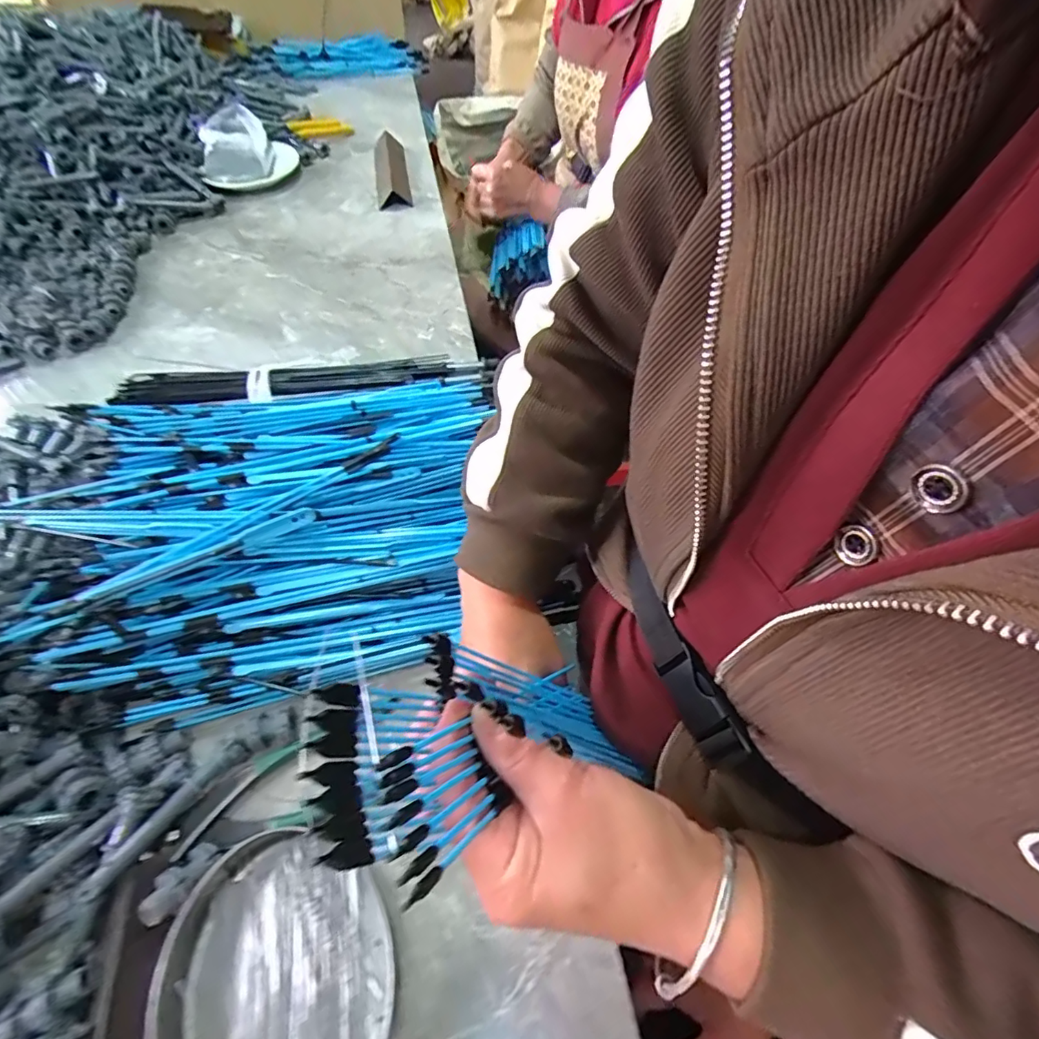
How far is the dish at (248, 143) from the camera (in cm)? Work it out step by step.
Edge pixels: (202, 152), (298, 153)
Actual span ≈ 14.9 cm
Span in the image = √((298 - 202)² + (153 - 152)²) = 96 px
Focal length ≈ 520 px
Depth = focal length × actual span / span in the image = 520 × 14.9 / 96 = 80.7 cm
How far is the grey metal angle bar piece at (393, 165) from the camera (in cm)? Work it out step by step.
Edge pixels: (386, 130), (395, 206)
Actual span ≈ 12.0 cm
Span in the image = √((395 - 386)² + (206 - 130)²) = 77 px
Depth = focal length × actual span / span in the image = 520 × 12.0 / 77 = 81.0 cm
